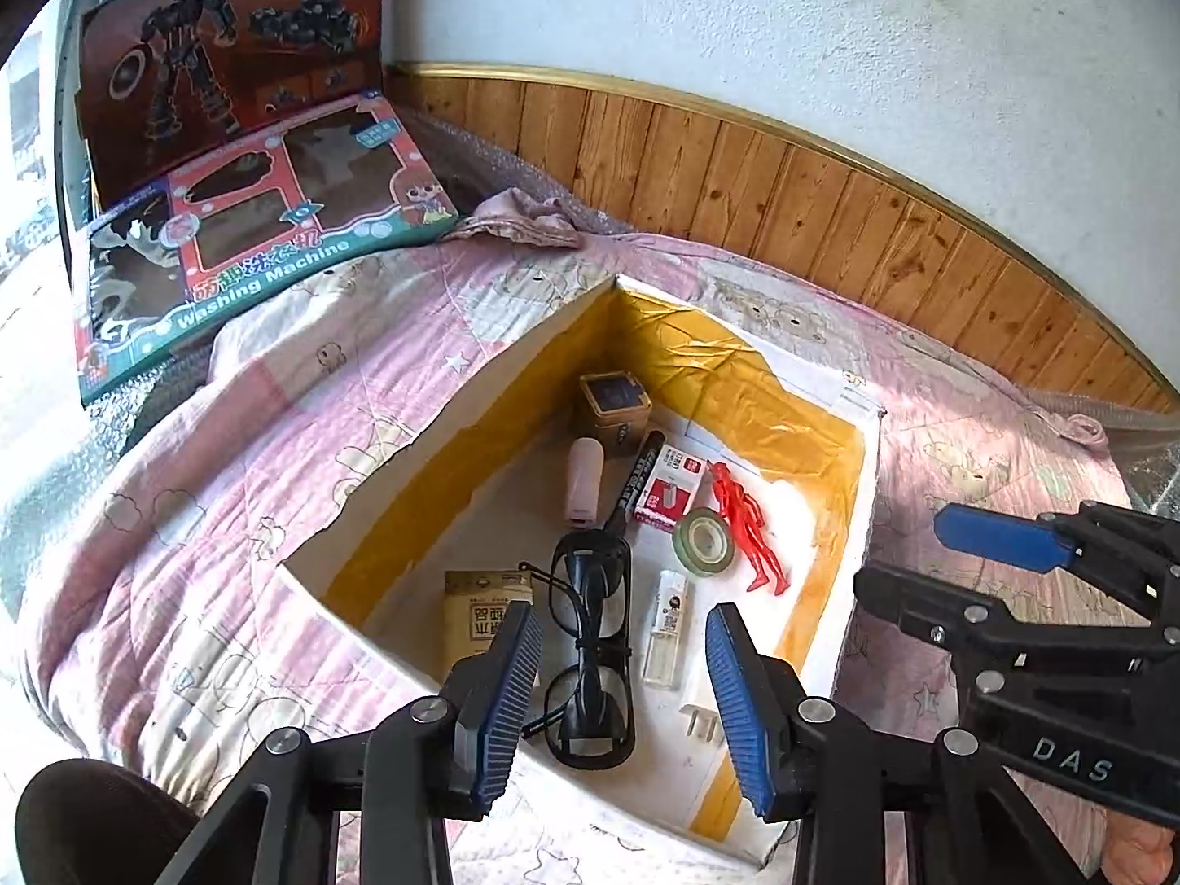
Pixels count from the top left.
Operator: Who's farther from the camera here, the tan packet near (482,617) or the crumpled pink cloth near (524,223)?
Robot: The crumpled pink cloth is further.
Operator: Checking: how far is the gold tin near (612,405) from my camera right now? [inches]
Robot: Its depth is about 14.5 in.
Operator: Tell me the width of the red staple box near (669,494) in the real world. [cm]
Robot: My estimate is 3.7 cm.
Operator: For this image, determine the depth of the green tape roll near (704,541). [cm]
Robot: Looks like 35.3 cm.
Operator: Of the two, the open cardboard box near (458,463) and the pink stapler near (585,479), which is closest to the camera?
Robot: Going with the open cardboard box.
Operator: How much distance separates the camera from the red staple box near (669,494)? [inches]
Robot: 14.6 in or so.
